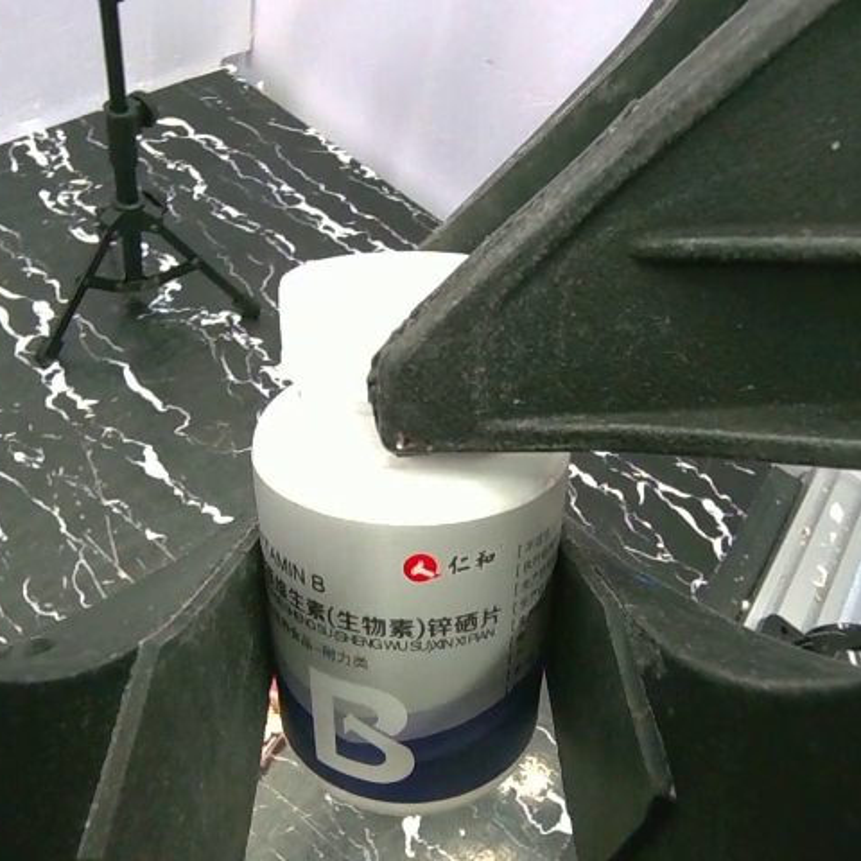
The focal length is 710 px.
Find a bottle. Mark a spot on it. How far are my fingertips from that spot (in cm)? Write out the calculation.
Where the fingertips would meet: pixel (410, 522), depth ≈ 14.9 cm
Bottle: pixel (409, 564), depth ≈ 9.7 cm
Ahead = object depth − fingertip depth = 9.7 − 14.9 = -5.2 cm
Right of the fingertips ≈ 0.1 cm
Down from the fingertips ≈ -0.1 cm
Total distance = √(ahead² + right² + down²) = √((-5.2)² + 0.1² + (-0.1)²) = 5.2 cm
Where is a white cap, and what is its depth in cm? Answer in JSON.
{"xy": [343, 304], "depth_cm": 9.3}
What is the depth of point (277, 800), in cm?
38.8
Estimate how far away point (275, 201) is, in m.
0.67
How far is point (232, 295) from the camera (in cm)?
56.1
